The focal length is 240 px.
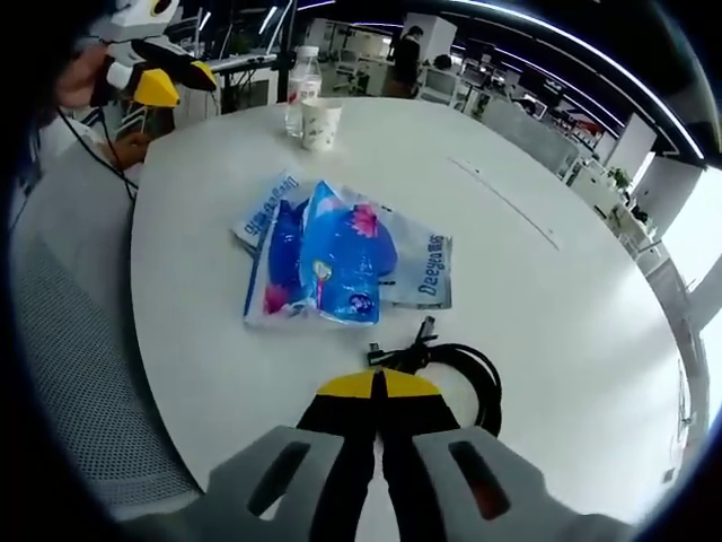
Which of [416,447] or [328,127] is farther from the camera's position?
[328,127]

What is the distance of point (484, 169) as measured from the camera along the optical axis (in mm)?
466

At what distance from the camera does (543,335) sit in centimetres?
21.6

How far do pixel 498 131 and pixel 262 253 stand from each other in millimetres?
1173

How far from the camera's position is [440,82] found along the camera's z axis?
7.143 ft

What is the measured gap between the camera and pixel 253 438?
11.4 centimetres

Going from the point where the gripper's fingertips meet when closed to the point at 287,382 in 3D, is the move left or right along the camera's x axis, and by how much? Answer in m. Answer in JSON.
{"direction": "left", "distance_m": 0.073}

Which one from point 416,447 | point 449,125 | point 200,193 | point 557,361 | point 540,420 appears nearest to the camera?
point 416,447

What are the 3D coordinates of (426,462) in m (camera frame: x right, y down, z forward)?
(0.014, 0.051, 0.044)

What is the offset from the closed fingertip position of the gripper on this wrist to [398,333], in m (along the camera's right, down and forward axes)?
(0.010, 0.003, 0.063)

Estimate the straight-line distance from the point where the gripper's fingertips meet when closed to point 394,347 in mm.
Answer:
56

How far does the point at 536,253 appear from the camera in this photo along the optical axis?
1.027ft

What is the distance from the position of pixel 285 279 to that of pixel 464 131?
0.757 metres

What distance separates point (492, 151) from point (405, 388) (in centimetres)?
72.2

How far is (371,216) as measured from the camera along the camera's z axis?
0.240 metres

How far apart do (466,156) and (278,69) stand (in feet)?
2.081

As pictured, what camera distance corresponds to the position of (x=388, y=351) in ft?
0.576

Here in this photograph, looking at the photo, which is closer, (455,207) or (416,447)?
(416,447)

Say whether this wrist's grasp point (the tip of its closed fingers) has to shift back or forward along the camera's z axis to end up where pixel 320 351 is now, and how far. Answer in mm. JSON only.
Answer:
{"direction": "forward", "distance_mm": 40}

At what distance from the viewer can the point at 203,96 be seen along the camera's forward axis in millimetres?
1036

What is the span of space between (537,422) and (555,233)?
382mm

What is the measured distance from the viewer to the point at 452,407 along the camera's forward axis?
0.514 feet

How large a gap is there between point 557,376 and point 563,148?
106.8cm

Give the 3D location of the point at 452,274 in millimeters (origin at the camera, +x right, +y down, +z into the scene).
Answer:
(85, 12, 245)

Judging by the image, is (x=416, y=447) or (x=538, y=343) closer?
(x=416, y=447)

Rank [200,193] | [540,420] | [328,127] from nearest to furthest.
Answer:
[540,420], [200,193], [328,127]

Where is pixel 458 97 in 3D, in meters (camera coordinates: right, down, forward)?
(1.090, -2.120, 2.372)
